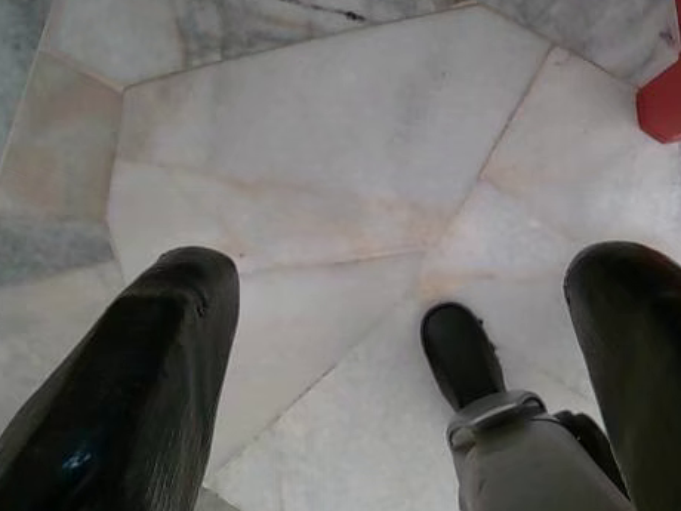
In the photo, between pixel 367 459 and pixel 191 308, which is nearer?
pixel 191 308

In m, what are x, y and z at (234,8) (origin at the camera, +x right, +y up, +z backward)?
(-0.117, 0.276, -0.662)

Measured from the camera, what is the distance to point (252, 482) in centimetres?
69.6

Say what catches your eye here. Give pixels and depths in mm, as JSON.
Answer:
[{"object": "floor", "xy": [314, 150], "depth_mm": 664}]

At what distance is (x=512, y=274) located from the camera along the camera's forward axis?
0.65 meters

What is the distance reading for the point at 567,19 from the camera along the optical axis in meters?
0.62

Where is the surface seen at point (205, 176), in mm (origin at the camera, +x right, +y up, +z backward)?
(-152, 90, -681)

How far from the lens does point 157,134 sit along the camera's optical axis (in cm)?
68.5

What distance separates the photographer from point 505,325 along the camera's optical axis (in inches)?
25.62

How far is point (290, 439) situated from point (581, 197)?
16.44 inches

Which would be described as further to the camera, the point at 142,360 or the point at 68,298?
the point at 68,298

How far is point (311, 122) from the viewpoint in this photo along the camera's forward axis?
2.171 ft

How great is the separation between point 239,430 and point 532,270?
37.4 centimetres

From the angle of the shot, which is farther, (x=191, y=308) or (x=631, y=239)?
(x=631, y=239)

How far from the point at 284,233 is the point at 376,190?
0.371 ft

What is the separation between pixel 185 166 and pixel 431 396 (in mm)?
377

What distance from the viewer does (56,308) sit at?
2.355ft

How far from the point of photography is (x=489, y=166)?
0.64 m
